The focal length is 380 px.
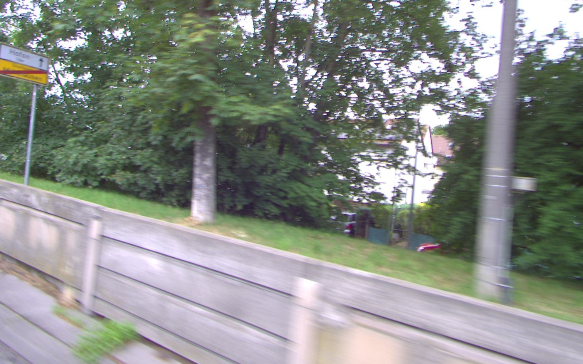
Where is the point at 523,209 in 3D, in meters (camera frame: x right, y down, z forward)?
(4.54, 0.52, 7.42)

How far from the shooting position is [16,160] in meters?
11.3

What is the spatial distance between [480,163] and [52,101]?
51.7 feet

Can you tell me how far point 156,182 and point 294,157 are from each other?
349 cm

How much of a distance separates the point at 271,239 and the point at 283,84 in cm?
256

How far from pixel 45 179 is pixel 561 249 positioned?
44.0ft

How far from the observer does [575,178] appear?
686cm

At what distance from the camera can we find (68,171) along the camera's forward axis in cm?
983

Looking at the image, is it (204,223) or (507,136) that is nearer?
(507,136)

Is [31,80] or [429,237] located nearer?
[31,80]

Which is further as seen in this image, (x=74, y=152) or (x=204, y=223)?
(x=74, y=152)

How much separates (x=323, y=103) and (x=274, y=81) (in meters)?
4.39

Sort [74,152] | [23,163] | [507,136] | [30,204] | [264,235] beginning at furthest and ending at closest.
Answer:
[23,163]
[74,152]
[264,235]
[507,136]
[30,204]

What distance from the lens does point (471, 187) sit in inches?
305

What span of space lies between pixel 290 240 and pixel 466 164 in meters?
4.53

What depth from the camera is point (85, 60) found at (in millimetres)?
11177

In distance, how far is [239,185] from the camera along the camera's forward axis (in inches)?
370

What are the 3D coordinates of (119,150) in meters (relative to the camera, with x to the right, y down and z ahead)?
(-4.44, -0.78, 9.82)

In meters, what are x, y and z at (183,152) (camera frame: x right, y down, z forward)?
(-2.53, -0.66, 8.92)

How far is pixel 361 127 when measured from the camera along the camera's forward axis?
14803mm

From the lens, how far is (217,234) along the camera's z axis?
6637 millimetres

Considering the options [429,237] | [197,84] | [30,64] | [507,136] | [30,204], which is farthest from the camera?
[429,237]

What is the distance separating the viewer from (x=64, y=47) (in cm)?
1219
